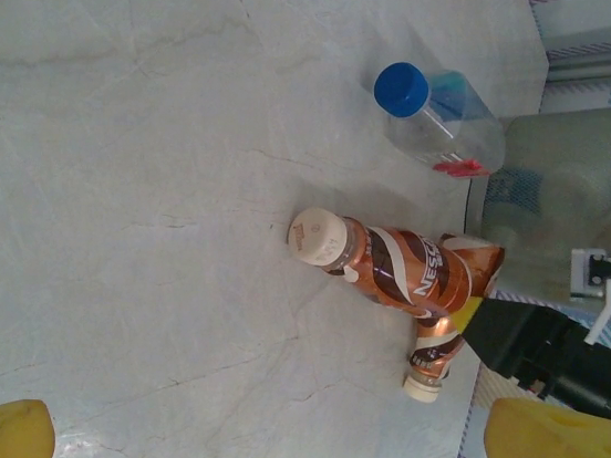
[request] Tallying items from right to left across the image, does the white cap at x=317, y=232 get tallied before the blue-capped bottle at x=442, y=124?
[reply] No.
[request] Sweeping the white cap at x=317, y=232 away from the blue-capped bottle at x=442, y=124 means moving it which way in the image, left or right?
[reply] Left.
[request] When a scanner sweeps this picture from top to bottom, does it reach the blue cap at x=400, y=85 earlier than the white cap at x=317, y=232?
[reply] Yes.
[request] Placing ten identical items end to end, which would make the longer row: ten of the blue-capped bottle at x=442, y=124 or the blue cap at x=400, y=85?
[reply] The blue-capped bottle.
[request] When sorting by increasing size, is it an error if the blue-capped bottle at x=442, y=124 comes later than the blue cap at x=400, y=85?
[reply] No.
